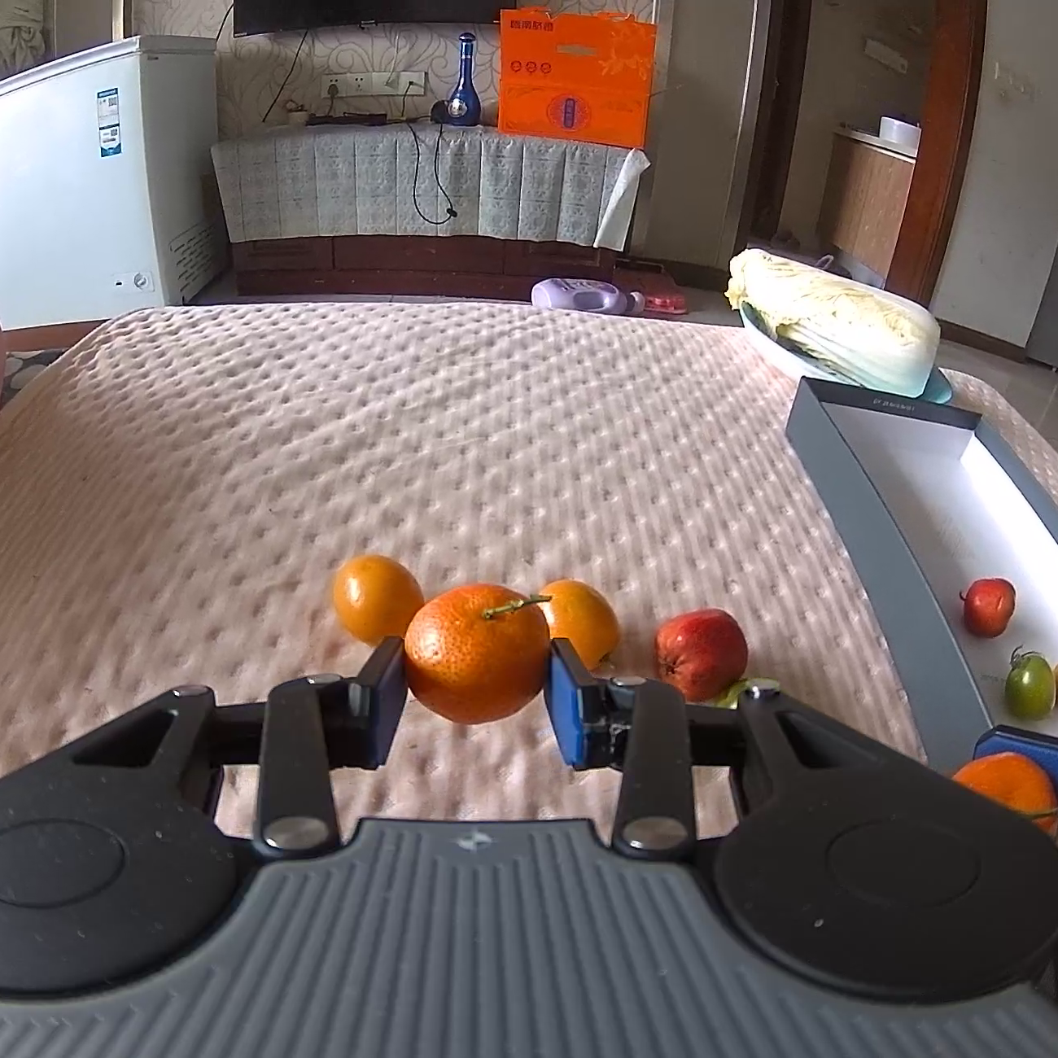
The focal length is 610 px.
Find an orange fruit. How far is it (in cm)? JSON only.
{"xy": [476, 644], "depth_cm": 13.7}
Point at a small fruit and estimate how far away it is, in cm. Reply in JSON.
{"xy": [702, 655], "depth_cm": 19.9}
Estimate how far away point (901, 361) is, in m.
0.380
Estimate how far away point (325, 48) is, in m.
1.557
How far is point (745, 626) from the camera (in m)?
0.243
